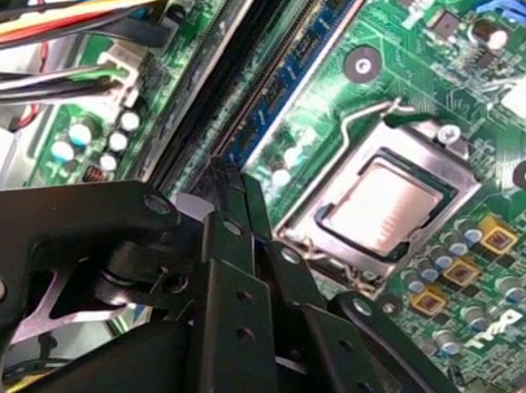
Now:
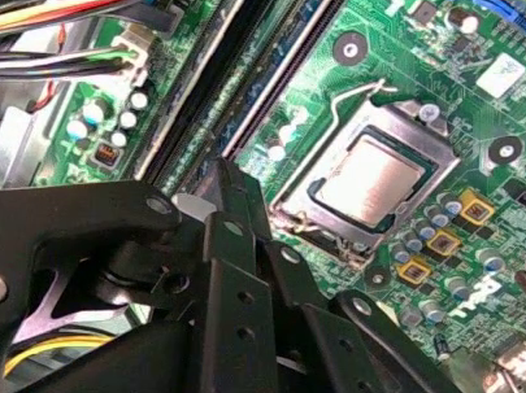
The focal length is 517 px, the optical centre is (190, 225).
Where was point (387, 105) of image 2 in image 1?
[403, 126]
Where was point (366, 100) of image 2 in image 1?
[380, 120]
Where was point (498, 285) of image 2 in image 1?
[518, 316]
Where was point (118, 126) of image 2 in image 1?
[108, 148]
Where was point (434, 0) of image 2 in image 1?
[457, 12]
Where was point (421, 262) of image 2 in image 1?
[436, 292]
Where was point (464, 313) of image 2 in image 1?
[481, 343]
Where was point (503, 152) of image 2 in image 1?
out of view
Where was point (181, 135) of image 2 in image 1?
[176, 157]
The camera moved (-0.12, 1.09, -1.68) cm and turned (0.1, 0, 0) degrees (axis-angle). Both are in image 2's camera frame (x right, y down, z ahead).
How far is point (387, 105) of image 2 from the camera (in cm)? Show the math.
Match in image 1: (403, 126)
Lens distortion: small
Without the rotation = (403, 126) rotated by (-0.1, 0, 0) degrees = (403, 127)
Parallax in y = 127 - 105 = 22 px
Pixels from centre = 127 - 225 = -98 px
Depth = (focal length · move down - pixels from centre · move ahead) / parallax = (517 · 1.09 - (-98) · (-1.68)) / 22 = (563.53 - 164.64) / 22 = 398.89 / 22 = 18.1 cm
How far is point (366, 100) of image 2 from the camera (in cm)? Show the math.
Match in image 1: (380, 120)
Lens distortion: small
Without the rotation = (380, 120) rotated by (-0.1, 0, 0) degrees = (380, 121)
Parallax in y = 121 - 100 = 21 px
Pixels from centre = 121 - 225 = -104 px
Depth = (focal length · move down - pixels from centre · move ahead) / parallax = (517 · 1.09 - (-104) · (-1.68)) / 21 = (563.53 - 174.72) / 21 = 388.81 / 21 = 18.5 cm
